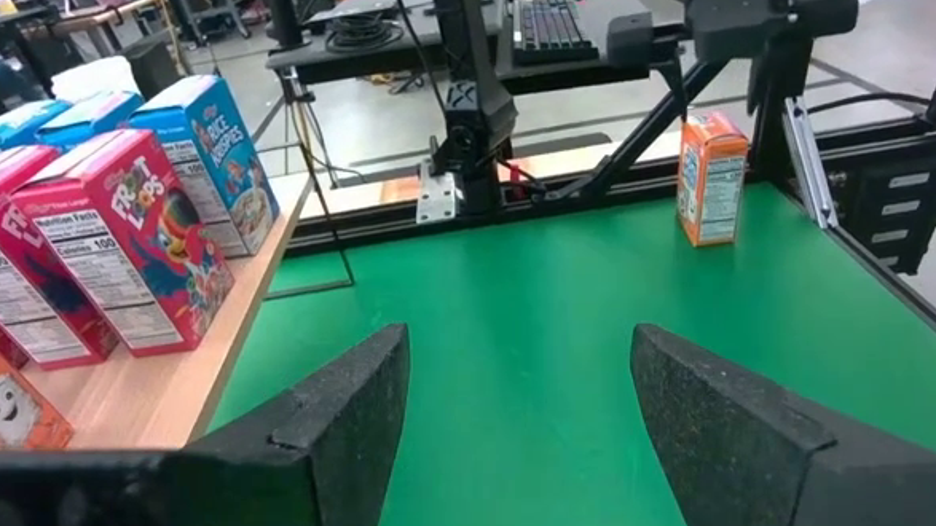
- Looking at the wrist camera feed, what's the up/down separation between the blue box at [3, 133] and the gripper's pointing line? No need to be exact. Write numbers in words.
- up by fourteen millimetres
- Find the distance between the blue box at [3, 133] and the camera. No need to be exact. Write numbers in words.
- three hundred fifty-four millimetres
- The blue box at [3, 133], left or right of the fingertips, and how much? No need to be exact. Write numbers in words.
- left by three hundred thirty-eight millimetres
